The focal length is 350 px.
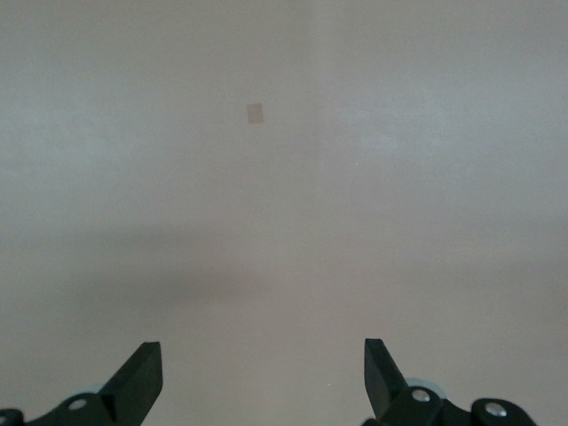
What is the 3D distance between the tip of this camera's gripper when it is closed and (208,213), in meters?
0.405

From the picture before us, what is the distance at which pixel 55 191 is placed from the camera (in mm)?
534

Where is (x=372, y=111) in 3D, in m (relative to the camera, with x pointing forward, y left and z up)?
(0.532, -0.133, 0.164)

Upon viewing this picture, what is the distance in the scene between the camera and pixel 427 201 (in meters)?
0.554

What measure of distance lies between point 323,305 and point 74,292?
0.409 m

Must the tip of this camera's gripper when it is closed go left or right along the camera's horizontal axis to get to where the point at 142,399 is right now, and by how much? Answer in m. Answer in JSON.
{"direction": "left", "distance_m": 0.045}

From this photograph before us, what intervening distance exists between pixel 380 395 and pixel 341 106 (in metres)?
0.472

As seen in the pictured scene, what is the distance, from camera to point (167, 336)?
1.876 ft

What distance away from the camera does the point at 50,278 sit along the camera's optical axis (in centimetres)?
55.2

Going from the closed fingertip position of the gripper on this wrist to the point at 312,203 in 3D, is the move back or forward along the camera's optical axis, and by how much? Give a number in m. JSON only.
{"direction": "forward", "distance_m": 0.385}

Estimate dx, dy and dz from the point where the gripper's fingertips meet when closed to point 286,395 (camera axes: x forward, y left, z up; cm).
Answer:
(42.9, -0.9, -24.7)

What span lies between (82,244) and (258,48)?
16.24 inches

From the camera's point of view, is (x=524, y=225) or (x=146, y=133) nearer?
(x=146, y=133)

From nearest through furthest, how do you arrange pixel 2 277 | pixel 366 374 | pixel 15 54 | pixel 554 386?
pixel 366 374
pixel 15 54
pixel 2 277
pixel 554 386

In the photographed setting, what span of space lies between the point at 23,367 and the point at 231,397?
350mm

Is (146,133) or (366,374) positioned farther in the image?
(146,133)

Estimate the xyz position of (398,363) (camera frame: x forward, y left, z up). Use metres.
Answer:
(0.590, -0.192, -0.253)

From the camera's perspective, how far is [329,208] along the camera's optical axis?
1.807ft

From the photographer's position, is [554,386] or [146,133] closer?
[146,133]

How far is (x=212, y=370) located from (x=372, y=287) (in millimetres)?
305

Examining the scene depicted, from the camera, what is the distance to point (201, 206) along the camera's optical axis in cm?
54.4

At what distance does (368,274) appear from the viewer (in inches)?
22.35

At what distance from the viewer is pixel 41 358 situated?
57.0 centimetres

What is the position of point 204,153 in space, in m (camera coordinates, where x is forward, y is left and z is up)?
(0.534, 0.128, 0.099)

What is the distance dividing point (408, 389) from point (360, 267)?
18.36 inches

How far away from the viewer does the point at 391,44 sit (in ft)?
1.704

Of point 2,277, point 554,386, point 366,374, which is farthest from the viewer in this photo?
point 554,386
